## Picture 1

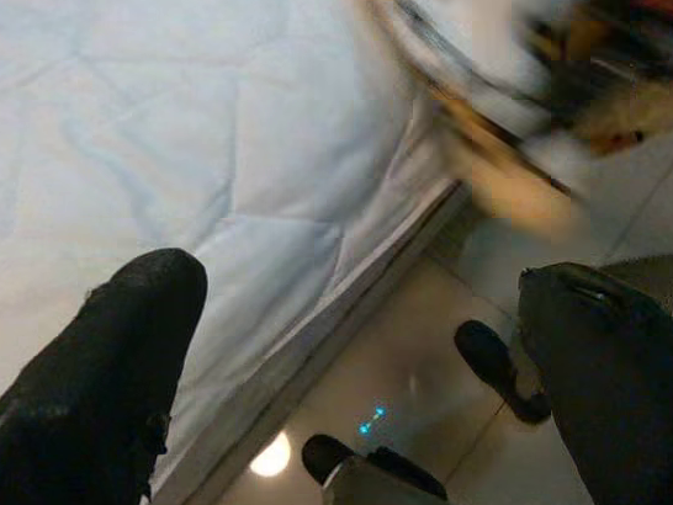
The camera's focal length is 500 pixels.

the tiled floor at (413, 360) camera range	0.797 metres
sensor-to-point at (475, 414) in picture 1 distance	0.771 metres
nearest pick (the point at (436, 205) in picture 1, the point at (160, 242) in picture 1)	the point at (160, 242) in picture 1
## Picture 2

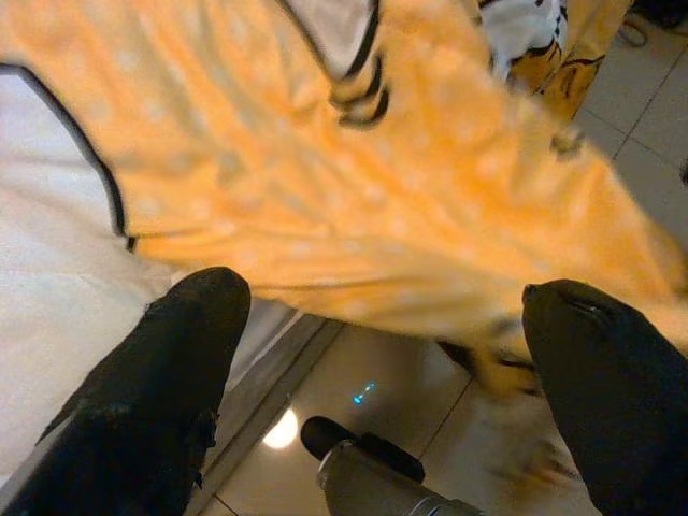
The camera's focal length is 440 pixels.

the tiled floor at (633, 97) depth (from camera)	1.000 metres
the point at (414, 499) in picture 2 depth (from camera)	0.304 metres
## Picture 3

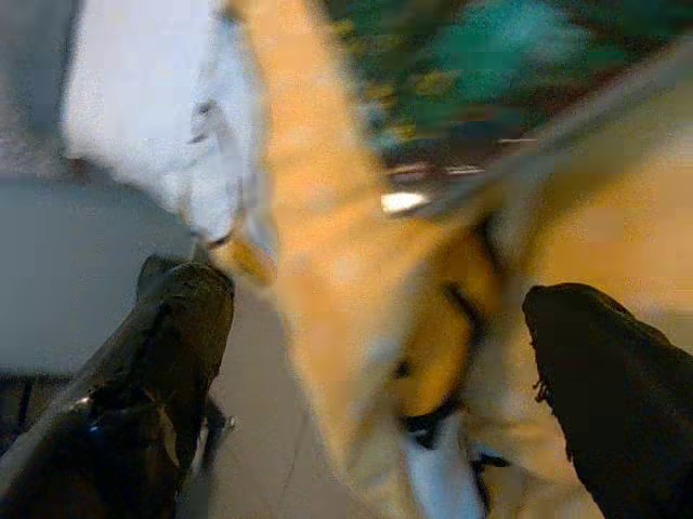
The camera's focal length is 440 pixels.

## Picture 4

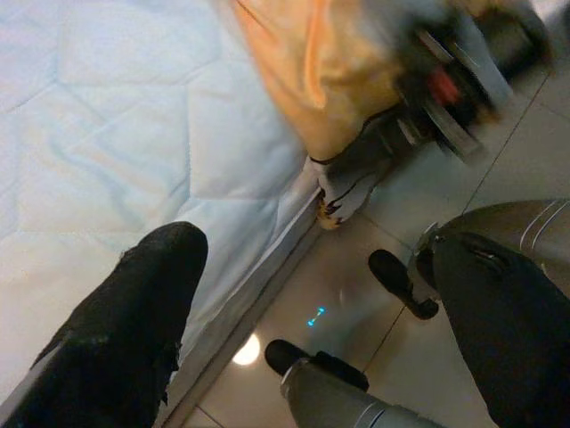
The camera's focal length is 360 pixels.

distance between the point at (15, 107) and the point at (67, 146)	0.049 metres
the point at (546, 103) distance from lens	0.957 metres
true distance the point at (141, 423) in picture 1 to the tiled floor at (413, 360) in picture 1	0.754 metres
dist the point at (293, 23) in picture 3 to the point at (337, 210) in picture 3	0.085 metres
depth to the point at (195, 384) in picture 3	0.076 metres
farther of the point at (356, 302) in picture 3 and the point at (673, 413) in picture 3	the point at (356, 302) in picture 3
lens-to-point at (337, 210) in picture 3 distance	0.155 metres
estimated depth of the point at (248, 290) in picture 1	0.285 metres
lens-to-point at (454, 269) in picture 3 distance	0.143 metres
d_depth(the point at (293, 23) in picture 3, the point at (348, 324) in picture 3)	0.035 metres
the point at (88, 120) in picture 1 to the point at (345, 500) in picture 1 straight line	0.338 metres
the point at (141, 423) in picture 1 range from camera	0.073 metres
